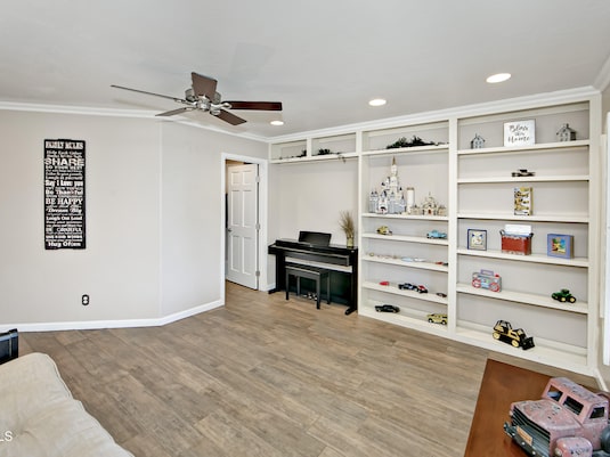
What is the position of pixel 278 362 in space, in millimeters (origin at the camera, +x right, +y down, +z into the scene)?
(-247, 1256, 3009)

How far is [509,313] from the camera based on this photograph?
3488 millimetres

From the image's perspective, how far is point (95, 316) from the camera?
376cm

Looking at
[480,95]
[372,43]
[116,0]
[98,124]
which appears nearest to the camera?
[116,0]

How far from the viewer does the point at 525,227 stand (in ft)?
10.7

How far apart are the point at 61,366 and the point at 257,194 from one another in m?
3.32

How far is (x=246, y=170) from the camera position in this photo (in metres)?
5.39

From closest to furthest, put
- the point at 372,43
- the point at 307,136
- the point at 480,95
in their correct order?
the point at 372,43 < the point at 480,95 < the point at 307,136

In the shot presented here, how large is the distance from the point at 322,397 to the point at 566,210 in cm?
288

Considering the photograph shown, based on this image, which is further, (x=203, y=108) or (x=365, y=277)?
(x=365, y=277)

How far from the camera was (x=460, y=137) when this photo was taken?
3.66 meters

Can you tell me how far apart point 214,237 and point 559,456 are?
4.10 m

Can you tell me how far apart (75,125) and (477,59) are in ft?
13.2

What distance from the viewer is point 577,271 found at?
10.2 ft

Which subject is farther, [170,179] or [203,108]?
[170,179]

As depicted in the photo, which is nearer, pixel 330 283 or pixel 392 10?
pixel 392 10

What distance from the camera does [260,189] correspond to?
5.24 metres

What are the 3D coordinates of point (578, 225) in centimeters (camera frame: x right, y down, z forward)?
(259, -3, 309)

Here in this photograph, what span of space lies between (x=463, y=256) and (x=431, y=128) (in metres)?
1.56

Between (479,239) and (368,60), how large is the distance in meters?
2.27

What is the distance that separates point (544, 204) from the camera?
10.7 ft

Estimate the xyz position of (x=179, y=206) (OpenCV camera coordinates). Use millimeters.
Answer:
(-1592, -275, 4065)

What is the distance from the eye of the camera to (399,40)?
6.83 ft
